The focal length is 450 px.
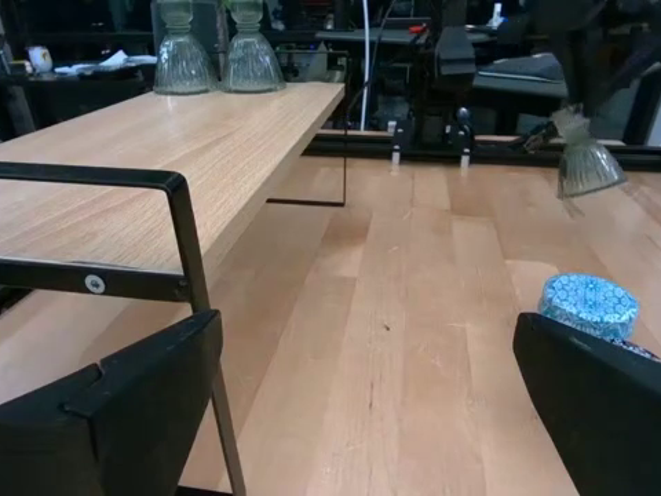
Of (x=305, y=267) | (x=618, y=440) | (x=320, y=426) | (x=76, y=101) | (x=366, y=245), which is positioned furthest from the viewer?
(x=76, y=101)

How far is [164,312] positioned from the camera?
0.379 meters

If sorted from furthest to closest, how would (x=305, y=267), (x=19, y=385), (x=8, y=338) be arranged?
1. (x=305, y=267)
2. (x=8, y=338)
3. (x=19, y=385)

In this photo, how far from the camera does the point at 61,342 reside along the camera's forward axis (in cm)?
34.6

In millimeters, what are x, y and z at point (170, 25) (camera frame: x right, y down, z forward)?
(-164, -228, 453)

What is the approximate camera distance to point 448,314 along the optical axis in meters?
0.378

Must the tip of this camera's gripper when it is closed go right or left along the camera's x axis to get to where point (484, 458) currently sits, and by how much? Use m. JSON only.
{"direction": "right", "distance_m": 0.081}

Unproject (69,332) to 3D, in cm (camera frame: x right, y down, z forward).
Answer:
(-21.2, 6.9, 35.6)

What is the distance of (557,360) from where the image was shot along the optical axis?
0.089 meters

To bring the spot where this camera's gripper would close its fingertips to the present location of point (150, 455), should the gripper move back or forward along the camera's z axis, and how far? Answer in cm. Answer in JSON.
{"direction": "back", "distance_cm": 3.6}

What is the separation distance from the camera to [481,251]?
0.472m

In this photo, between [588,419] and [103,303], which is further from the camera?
[103,303]

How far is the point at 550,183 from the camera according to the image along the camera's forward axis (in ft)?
2.148

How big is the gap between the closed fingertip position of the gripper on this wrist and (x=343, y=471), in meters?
0.177

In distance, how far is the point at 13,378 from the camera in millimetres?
312

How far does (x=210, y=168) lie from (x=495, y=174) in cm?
54.8

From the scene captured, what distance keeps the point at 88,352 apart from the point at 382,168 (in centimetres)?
50.5

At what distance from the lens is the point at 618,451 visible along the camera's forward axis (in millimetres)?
74

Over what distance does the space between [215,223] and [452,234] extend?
0.368 metres

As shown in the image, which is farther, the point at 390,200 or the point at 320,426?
the point at 390,200

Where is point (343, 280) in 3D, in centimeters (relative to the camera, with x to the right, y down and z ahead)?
(1.2, 3.1, 42.3)

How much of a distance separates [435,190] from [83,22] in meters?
2.656

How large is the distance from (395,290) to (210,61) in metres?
0.311

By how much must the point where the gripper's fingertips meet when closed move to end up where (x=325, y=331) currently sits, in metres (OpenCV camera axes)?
(-0.013, 0.047, 0.249)

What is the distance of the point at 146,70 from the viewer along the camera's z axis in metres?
2.189

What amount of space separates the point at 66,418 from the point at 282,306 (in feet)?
1.088

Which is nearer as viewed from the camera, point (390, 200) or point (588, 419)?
point (588, 419)
